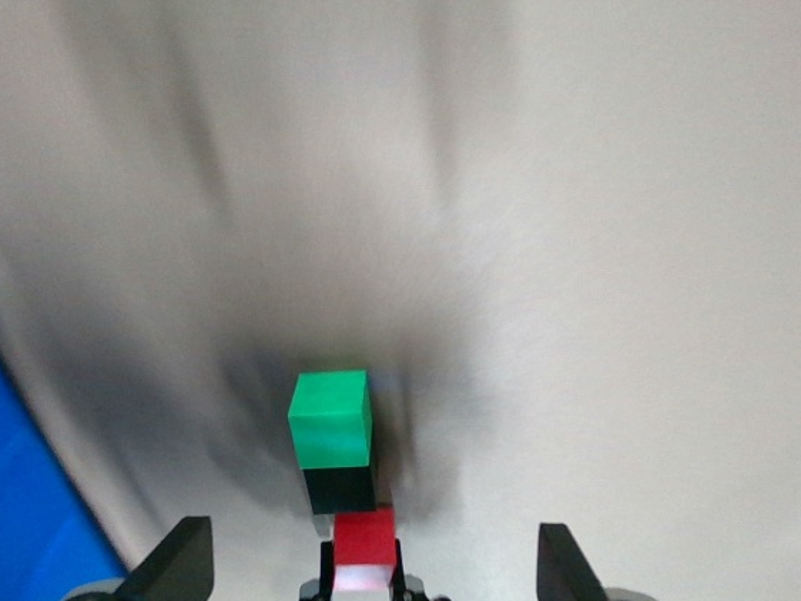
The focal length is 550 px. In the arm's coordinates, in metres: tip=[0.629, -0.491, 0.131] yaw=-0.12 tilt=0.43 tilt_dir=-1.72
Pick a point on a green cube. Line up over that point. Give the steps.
Green cube: pixel (328, 409)
Where the gripper would land: (390, 362)
Error right in the picture ≈ -0.026 m
Error up in the picture ≈ -0.004 m
Picture right, in the arm's axes = (cos(yaw), sin(yaw)) = (cos(-0.12), sin(-0.12)) = (0.993, -0.120)
Picture up, in the arm's axes = (-sin(yaw), cos(yaw)) = (0.120, 0.993)
Move = error right × picture right + error up × picture up = -0.026 × (0.993, -0.120) + (-0.004) × (0.120, 0.993) = (-0.026, -0.001) m
Goal = tip + move = (0.629, -0.491) + (-0.026, -0.001) = (0.603, -0.492) m
Length of the move = √((-0.026)² + (-0.001)²) = 0.026 m
Lined up already (within 0.02 m)? 0.026 ≥ 0.02, so no
